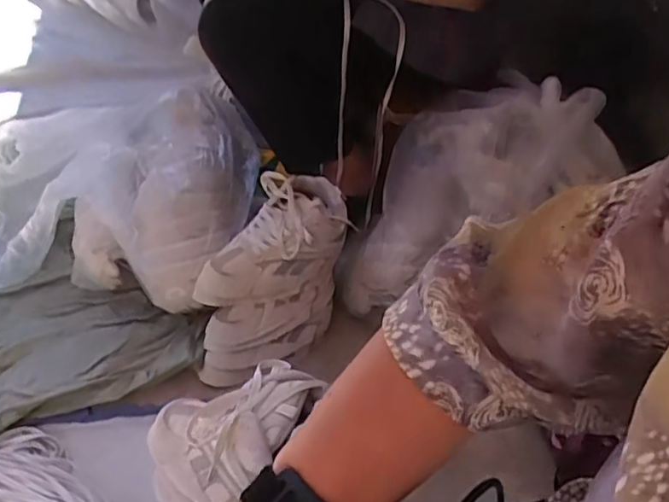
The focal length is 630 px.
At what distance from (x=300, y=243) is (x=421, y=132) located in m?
0.346

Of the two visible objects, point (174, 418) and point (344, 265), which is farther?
point (344, 265)

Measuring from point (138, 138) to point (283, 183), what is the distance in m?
0.386

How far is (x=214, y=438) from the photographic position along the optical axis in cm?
59.4

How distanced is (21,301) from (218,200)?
0.372 metres

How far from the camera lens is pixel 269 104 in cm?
115.0

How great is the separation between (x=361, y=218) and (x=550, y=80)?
1.762 ft

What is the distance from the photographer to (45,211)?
1.049 metres

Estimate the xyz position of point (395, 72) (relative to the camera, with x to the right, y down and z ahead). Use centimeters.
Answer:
(11.7, -34.1, 118.9)

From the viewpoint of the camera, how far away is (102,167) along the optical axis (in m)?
1.054

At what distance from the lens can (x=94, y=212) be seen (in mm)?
1084

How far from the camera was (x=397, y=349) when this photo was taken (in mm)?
298

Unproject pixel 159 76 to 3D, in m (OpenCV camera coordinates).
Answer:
(-0.392, -0.394, 1.438)

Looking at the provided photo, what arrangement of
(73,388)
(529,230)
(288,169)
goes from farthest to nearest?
(288,169) → (73,388) → (529,230)

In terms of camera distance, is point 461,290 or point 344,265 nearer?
point 461,290

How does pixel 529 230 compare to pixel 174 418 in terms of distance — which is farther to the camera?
pixel 174 418

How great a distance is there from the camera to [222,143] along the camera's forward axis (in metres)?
1.193

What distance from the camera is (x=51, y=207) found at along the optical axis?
3.436 feet

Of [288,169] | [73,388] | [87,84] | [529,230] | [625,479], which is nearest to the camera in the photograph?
[625,479]

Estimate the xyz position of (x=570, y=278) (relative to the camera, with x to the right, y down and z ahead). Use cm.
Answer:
(10.1, 1.2, 26.2)

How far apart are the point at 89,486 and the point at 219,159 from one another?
576 mm

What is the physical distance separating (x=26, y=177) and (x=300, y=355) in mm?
634

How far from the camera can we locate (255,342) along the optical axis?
38.64 inches
